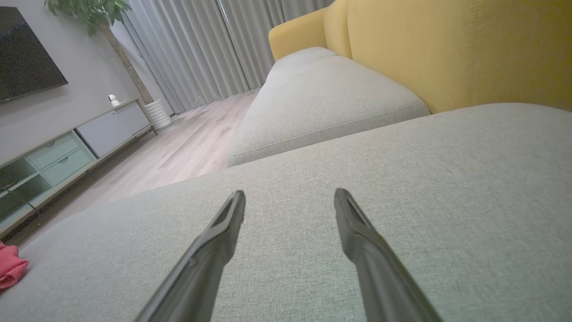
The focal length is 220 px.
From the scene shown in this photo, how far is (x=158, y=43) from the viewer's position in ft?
10.44

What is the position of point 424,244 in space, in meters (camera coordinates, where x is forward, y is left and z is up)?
(0.175, -0.111, -0.052)

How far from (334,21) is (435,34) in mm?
1368

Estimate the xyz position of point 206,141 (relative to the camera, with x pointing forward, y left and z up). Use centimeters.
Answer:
(194.4, 71.3, 33.4)

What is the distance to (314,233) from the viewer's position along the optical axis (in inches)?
8.46

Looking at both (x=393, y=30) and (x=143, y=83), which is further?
(x=143, y=83)

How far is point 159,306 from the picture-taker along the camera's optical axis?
0.181 feet

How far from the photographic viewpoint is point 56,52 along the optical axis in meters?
2.08

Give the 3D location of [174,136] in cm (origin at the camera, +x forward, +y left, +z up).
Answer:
(245.3, 125.8, 47.9)

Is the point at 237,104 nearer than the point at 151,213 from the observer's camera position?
No

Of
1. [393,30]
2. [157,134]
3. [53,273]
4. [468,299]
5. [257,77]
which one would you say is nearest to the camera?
[468,299]

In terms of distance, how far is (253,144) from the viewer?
0.59 m

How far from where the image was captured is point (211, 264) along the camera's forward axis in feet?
0.23

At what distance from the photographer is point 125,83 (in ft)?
9.30

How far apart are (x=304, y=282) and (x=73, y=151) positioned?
97.90 inches

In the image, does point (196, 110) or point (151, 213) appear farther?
point (196, 110)

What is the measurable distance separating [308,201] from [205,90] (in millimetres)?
3837

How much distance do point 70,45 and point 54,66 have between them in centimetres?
44.4

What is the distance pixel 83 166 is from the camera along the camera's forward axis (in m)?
1.88

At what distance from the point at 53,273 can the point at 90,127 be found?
2.29 metres

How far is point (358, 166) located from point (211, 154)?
1500 mm

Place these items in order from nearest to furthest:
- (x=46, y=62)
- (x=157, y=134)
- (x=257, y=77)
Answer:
(x=46, y=62)
(x=157, y=134)
(x=257, y=77)

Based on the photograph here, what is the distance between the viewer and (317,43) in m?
2.35
